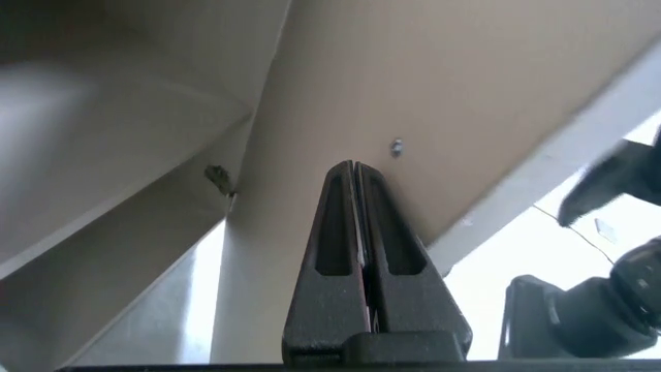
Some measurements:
The camera's distance to the spot at pixel x=208, y=285 comes out to 70.4 centimetres.
As the crow flies, the spot at pixel x=175, y=357 to the spot at pixel x=39, y=240 is 43.0 centimetres.
Seen from the camera, the spot at pixel x=545, y=298 lies at a depth of 38.0 centimetres.
The distance between the lens and the spot at pixel x=593, y=323 is 32.8 centimetres.
From the lens, the spot at pixel x=39, y=240 is about 28.2 centimetres away.
The spot at pixel x=175, y=357 has a depth from the camera of 61.7 centimetres.
